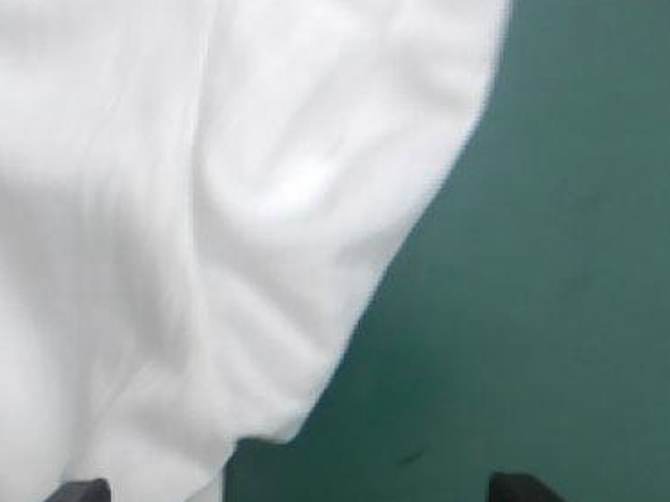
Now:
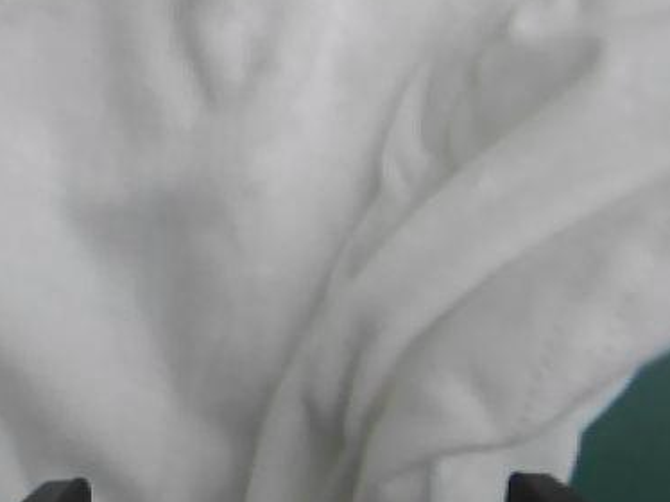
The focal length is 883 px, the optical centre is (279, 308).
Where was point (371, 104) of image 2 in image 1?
out of view
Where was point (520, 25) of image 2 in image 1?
out of view
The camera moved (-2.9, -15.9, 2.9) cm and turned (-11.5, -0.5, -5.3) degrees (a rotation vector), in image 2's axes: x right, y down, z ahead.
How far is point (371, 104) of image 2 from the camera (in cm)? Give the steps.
Match in image 1: out of view, so can't triangulate
Depth ≈ 16.0 cm
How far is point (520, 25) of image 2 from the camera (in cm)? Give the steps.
Match in image 1: out of view, so can't triangulate
Depth ≈ 15.5 cm
